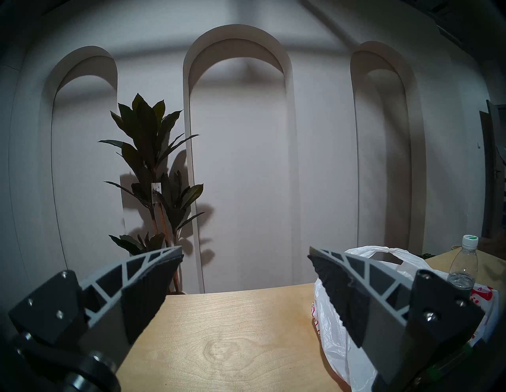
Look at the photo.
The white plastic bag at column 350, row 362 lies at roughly 204 mm from the camera.
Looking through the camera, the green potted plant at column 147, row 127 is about 1003 mm away.
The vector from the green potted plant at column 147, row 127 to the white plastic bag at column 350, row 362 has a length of 1208 mm.
